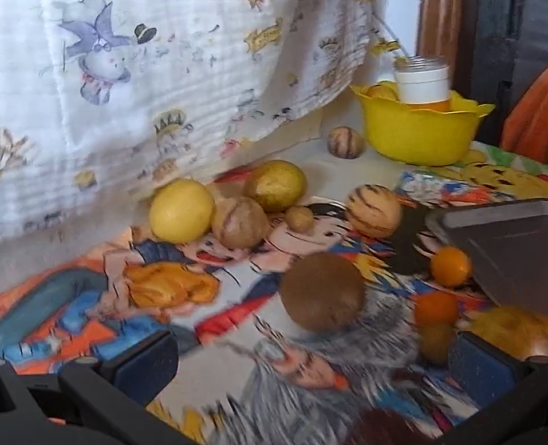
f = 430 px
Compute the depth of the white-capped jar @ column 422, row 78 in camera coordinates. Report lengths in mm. approx. 543 millimeters
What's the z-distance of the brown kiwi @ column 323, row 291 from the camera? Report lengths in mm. approx. 263 millimeters
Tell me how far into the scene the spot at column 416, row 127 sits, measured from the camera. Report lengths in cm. approx. 55 centimeters
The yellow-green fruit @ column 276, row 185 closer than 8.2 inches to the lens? no
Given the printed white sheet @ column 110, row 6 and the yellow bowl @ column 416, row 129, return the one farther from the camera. the yellow bowl
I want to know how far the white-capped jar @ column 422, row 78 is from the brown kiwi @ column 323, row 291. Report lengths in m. approx. 0.41 meters
